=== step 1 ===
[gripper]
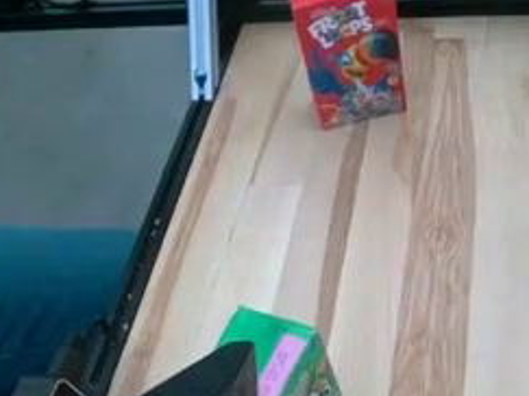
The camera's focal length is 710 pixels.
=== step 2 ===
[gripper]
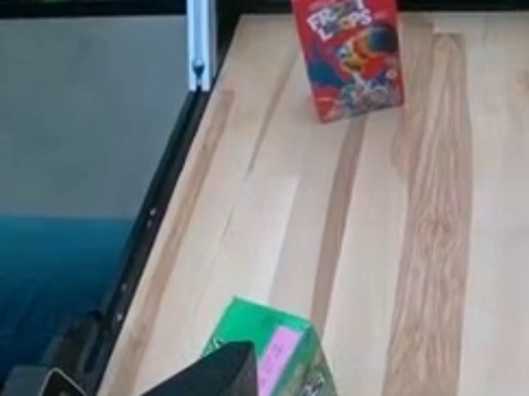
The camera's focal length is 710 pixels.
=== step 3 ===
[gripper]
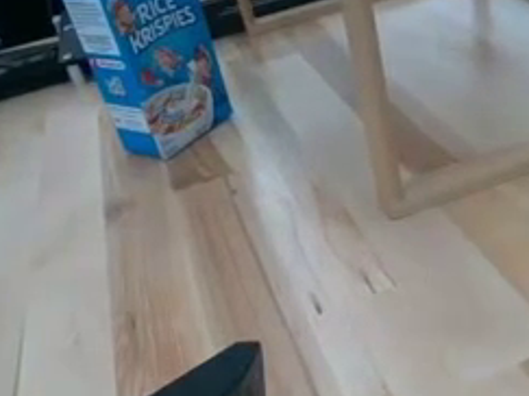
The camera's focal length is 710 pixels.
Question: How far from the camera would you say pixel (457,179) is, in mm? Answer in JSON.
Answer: {"estimate_mm": 377}

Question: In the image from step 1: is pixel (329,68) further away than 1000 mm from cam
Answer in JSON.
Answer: {"estimate": false}

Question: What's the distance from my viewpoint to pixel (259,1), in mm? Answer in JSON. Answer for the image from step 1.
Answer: {"estimate_mm": 725}

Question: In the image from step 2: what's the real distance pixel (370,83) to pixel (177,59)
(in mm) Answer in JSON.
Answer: {"estimate_mm": 1621}

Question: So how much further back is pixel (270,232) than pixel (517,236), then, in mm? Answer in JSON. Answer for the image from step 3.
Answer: {"estimate_mm": 63}

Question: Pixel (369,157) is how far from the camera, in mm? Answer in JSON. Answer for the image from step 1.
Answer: {"estimate_mm": 571}

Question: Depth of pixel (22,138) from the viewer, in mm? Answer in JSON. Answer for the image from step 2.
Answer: {"estimate_mm": 2050}

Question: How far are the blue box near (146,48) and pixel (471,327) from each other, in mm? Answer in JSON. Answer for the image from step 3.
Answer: {"estimate_mm": 292}

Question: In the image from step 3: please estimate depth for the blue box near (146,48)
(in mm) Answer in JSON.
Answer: {"estimate_mm": 479}

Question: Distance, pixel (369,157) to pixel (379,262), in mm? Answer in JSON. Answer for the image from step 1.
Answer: {"estimate_mm": 105}

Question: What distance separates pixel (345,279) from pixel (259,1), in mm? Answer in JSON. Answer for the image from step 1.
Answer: {"estimate_mm": 345}

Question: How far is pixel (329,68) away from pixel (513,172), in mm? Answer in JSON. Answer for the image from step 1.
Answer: {"estimate_mm": 163}

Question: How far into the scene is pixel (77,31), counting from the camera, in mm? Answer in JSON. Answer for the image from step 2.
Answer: {"estimate_mm": 2339}

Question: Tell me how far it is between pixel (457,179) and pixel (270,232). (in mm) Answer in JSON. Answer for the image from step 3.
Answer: {"estimate_mm": 107}

